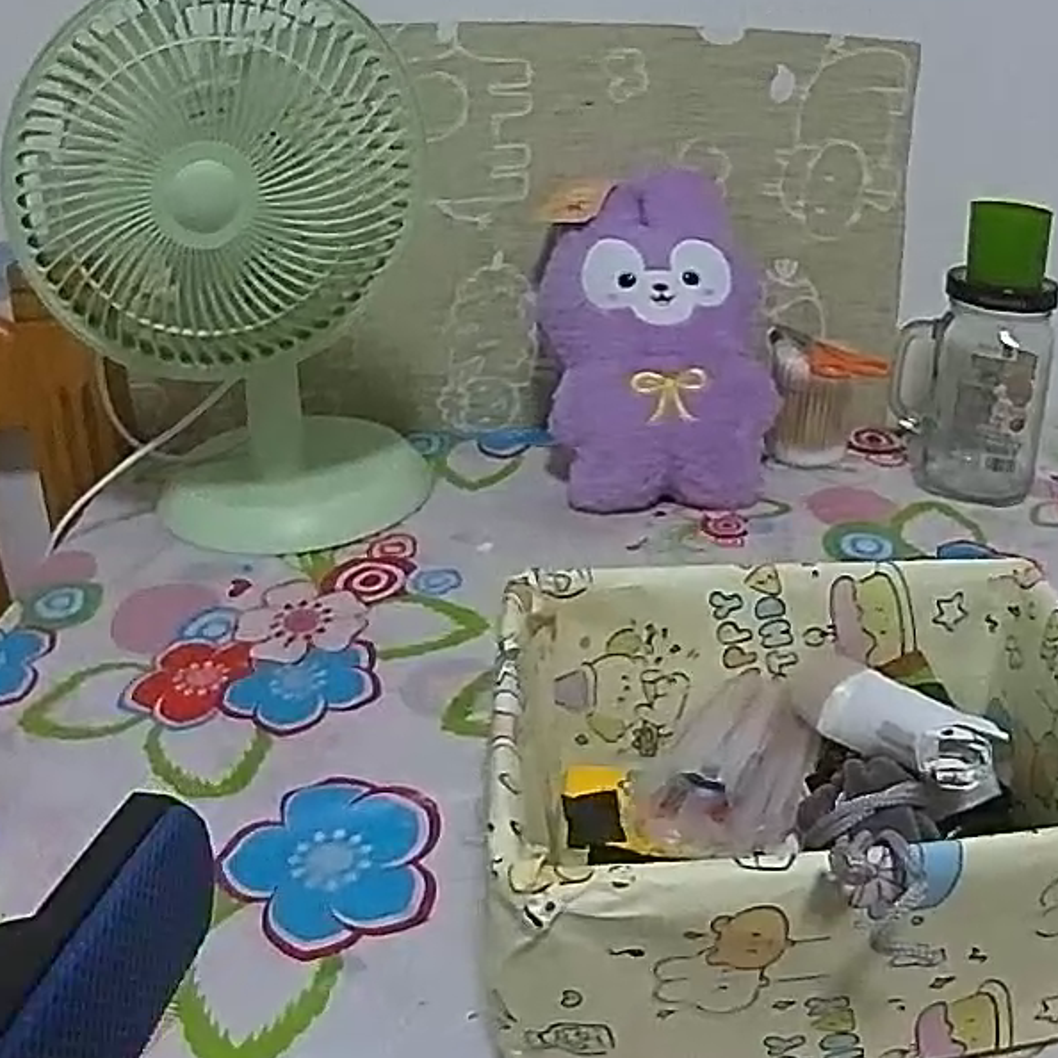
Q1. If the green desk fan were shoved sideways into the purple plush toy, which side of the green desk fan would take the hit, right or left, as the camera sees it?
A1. right

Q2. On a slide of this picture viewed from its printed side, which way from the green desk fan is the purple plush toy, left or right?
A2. right

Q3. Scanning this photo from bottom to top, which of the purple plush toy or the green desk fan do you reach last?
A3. the green desk fan

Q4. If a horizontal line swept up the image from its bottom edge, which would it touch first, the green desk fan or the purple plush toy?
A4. the purple plush toy

